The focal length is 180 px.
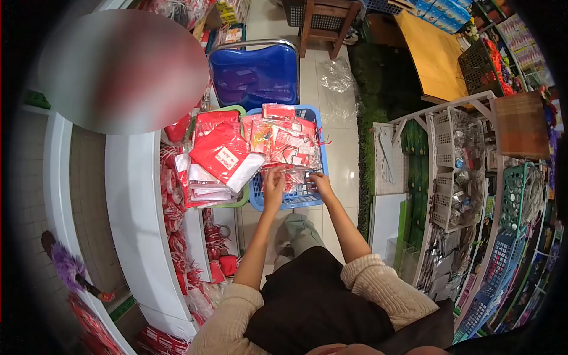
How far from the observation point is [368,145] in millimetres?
1261

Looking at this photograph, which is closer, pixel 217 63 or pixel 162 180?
pixel 217 63

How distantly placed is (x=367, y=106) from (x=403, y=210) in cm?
85.8

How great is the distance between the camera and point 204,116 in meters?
0.669

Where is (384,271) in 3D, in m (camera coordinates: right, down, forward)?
(0.199, 0.197, 0.315)

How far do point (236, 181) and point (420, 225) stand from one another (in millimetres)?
1353

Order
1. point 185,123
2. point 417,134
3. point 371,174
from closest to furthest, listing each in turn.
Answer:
point 185,123, point 417,134, point 371,174

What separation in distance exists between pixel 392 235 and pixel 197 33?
1829mm

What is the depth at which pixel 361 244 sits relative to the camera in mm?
418

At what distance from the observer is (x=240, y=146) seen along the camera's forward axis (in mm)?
642

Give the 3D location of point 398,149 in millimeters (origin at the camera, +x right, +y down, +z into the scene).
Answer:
(850, -234, 1254)

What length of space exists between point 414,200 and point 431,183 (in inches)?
14.65

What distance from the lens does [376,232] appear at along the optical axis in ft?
4.001

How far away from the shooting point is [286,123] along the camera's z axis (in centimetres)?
69.6

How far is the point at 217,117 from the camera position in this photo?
2.250ft

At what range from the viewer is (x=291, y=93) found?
67.3 cm

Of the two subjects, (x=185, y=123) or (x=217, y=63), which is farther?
(x=185, y=123)

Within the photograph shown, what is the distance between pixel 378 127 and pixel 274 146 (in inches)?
37.81

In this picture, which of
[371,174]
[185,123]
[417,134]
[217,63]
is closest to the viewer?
[217,63]

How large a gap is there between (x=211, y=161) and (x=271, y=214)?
310 millimetres

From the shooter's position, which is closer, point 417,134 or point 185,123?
point 185,123

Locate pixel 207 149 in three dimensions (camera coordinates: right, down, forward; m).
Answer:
(-0.304, -0.108, 0.607)

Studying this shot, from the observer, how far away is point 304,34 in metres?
0.941
